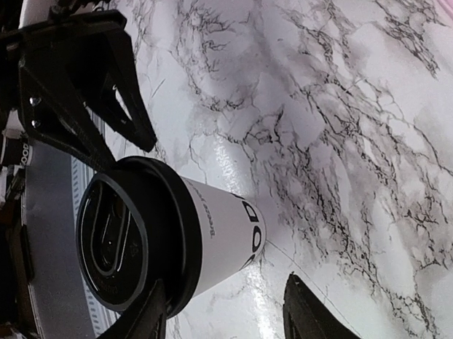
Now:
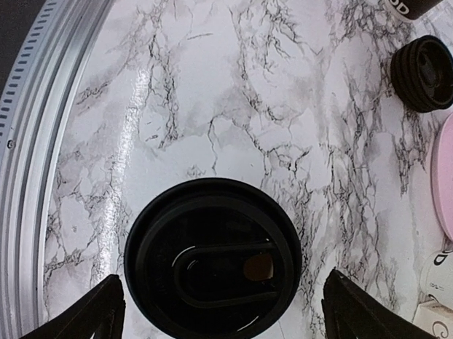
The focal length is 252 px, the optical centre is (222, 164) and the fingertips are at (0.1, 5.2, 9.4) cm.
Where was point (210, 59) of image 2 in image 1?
[170, 99]
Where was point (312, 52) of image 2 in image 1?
[242, 23]
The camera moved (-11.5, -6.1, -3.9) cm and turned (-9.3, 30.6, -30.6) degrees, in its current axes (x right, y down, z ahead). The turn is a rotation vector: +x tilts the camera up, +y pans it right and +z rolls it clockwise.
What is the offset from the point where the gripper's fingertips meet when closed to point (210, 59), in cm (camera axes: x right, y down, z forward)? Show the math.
Match in image 1: (170, 99)
Lens distortion: small
With the camera's turn undone = (170, 99) rotated by (9.3, -30.6, 30.6) degrees = (67, -38)
Shift in x = 67 − 210 = -143 px
Pixels from centre = 67 − 222 = -155 px
Depth = (focal length × move right − pixels from centre × move ahead) ÷ shift = (252 × (-11.5) − (-155) × (-3.9)) ÷ (-143) = (-2898 − 604.5) ÷ (-143) = -3502.5 ÷ (-143) = 24.5 cm
Right of the camera ≈ -1.2 cm
Down from the camera ≈ -10.9 cm
Offset = (right, down, depth) − fingertips = (-1.2, -10.9, 24.5) − (0.1, 5.2, 9.4) = (-1.3, -16.1, 15.1) cm
Between the fingers? no
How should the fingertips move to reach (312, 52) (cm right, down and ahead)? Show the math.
Match in image 1: (242, 23)
Lens distortion: significant, but it mostly cancels in the depth
With the camera's turn undone = (242, 23) rotated by (9.3, -30.6, 30.6) degrees = (196, -42)
Shift in x = 196 − 312 = -116 px
Pixels from centre = 196 − 222 = -26 px
Depth = (focal length × move right − pixels from centre × move ahead) ÷ shift = (252 × (-11.5) − (-26) × (-3.9)) ÷ (-116) = (-2898 − 101.4) ÷ (-116) = -2999.4 ÷ (-116) = 25.9 cm
Right of the camera ≈ 10.5 cm
Down from the camera ≈ -13.0 cm
Offset = (right, down, depth) − fingertips = (10.5, -13.0, 25.9) − (0.1, 5.2, 9.4) = (10.4, -18.2, 16.5) cm
Between the fingers? no
